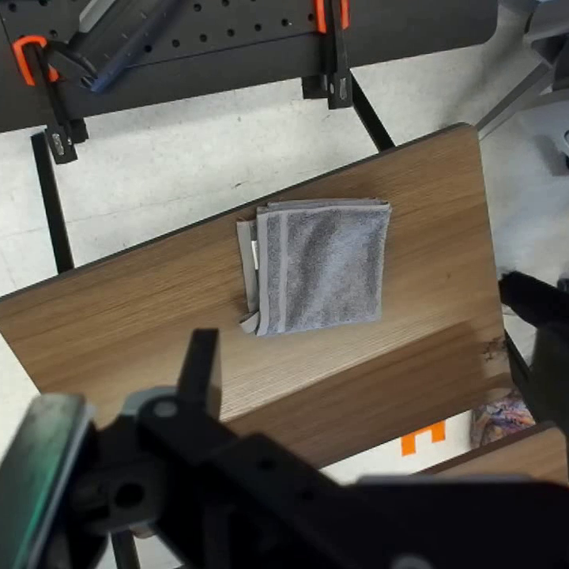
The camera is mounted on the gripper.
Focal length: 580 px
[request] Judging by the image, how wide do you think the cloth seen at (314, 255) is? Use centimetres. Roughly is fine. Answer in JSON.
[reply] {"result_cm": 18}
